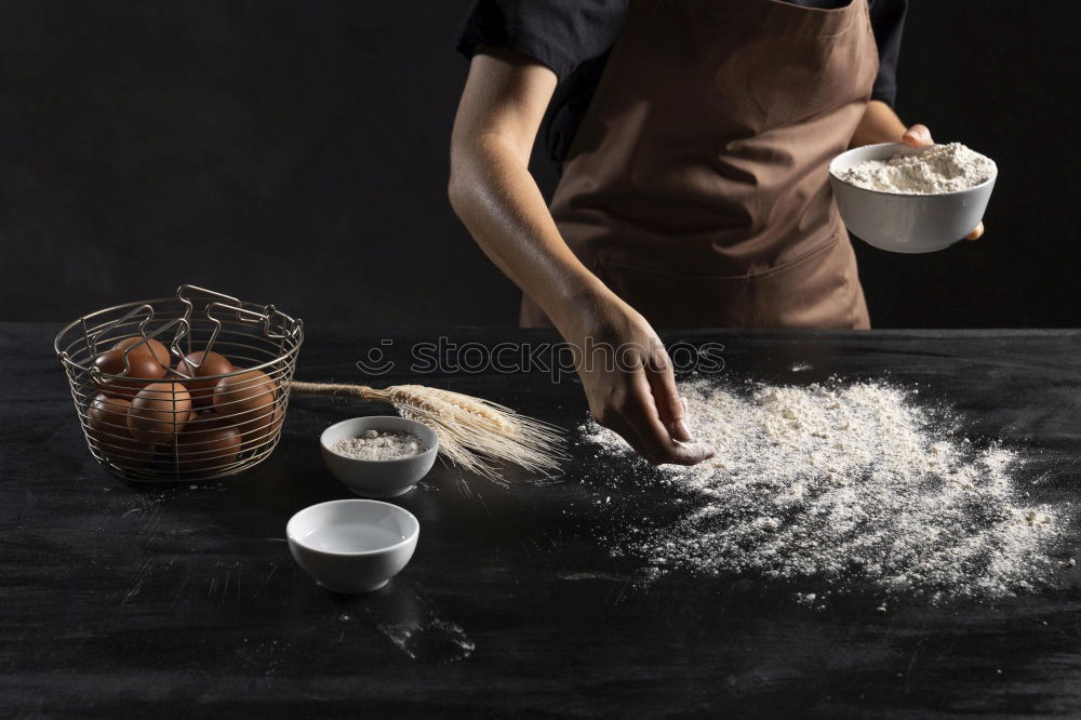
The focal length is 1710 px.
Prompt: closer one? the white ceramic bowl at (905, 210) / the point at (732, 230)
Answer in a sentence.
Response: Between the white ceramic bowl at (905, 210) and the point at (732, 230), the one that comes first in depth is the white ceramic bowl at (905, 210).

Prompt: Give the depth of the brown egg at (116, 432) relative to the camera. Answer in a sentence.
Response: The brown egg at (116, 432) has a depth from the camera of 4.7 feet.

Prompt: Under 7.7 feet from the camera, the wire basket? Yes or no?
Response: yes

Prompt: Distance of the point at (831, 397) from the lens? Answer in a sentence.
Response: The point at (831, 397) appears at a camera distance of 5.4 feet.

Prompt: How far back from the lens is the point at (124, 371)? Answer in a sentence.
Response: The distance from the camera to the point at (124, 371) is 4.8 feet.

Prompt: What's the range from the camera to the point at (939, 568)? Tell me briefly.
Response: The scene depth at the point at (939, 568) is 4.4 feet.

